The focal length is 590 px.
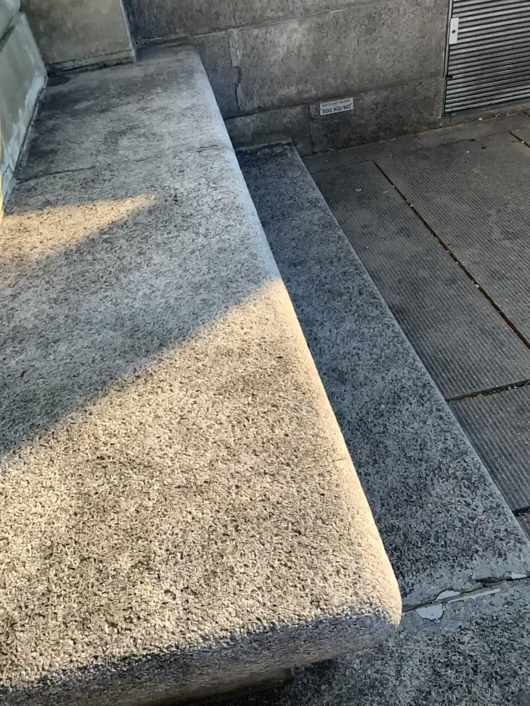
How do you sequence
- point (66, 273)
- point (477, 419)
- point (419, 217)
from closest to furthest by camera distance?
point (66, 273) < point (477, 419) < point (419, 217)

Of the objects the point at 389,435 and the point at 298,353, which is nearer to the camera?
the point at 298,353

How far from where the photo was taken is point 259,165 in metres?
2.97

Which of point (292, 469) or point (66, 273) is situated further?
point (66, 273)

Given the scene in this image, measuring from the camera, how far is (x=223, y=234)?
4.48 ft

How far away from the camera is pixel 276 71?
296 cm

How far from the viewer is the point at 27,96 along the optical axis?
2.02 meters

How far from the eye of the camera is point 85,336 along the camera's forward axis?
1130 mm

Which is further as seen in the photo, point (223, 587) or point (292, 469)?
point (292, 469)

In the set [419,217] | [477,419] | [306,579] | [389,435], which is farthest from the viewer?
[419,217]

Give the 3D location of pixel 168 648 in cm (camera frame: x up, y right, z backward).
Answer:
(-36, -11, -69)

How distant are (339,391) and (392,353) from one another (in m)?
0.26

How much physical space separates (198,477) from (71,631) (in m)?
0.25

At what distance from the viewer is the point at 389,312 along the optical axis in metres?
2.12

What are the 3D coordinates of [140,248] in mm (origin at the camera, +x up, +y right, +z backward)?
(226, -285, -1360)

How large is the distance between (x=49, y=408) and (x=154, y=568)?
37 cm

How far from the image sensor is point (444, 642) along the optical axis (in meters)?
1.17

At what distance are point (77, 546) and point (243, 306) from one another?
545 millimetres

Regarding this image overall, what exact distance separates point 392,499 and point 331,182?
1.95 meters

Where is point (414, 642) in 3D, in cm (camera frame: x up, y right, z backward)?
(-60, 30, -118)

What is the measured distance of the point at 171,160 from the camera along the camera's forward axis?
5.69 ft

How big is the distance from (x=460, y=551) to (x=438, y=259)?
134cm

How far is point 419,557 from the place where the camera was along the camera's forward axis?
131 cm
